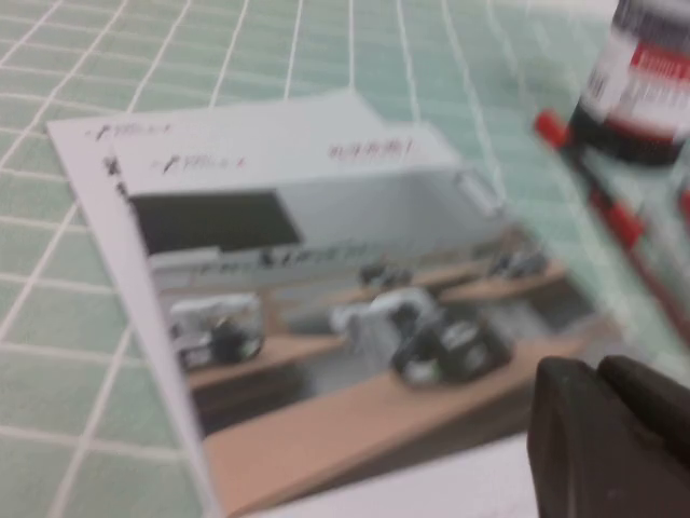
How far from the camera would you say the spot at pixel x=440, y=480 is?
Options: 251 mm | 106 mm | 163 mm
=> 251 mm
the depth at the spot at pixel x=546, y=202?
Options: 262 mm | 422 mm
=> 422 mm
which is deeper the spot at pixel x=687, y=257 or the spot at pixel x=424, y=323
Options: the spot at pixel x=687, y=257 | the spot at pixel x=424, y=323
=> the spot at pixel x=687, y=257
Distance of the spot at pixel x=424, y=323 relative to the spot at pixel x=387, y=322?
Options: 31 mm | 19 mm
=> 19 mm
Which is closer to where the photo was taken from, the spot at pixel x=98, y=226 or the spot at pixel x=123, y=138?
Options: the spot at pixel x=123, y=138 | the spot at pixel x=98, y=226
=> the spot at pixel x=98, y=226
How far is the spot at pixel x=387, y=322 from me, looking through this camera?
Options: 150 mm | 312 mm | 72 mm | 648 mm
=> 312 mm
